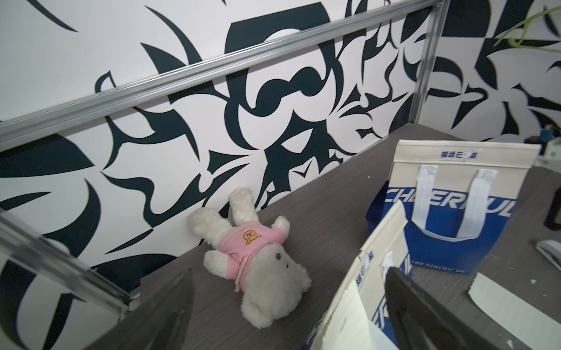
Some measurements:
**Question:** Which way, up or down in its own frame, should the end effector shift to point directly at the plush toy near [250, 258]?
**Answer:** Move the gripper down.

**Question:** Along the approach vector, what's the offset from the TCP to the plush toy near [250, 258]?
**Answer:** 21.3 cm in the pointing direction.

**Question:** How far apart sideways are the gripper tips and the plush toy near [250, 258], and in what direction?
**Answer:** About 7.2 cm left, I think.

